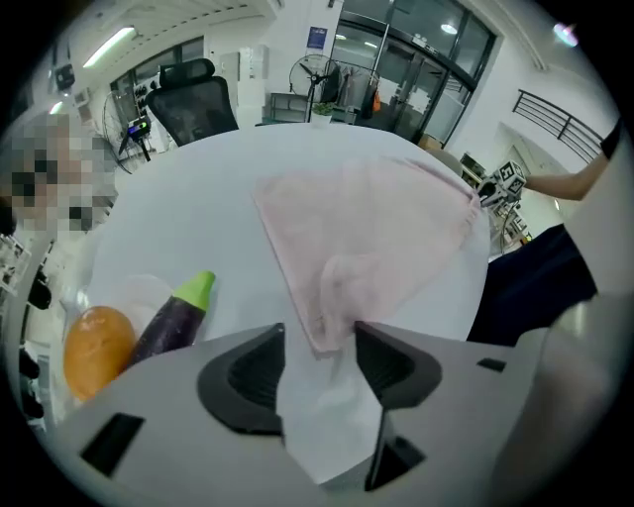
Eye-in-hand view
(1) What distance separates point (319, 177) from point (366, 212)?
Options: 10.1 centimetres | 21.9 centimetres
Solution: 10.1 centimetres
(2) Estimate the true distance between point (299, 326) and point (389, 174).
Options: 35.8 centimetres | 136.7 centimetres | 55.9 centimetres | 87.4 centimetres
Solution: 35.8 centimetres
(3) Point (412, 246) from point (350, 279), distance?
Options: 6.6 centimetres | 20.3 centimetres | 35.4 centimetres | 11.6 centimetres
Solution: 11.6 centimetres
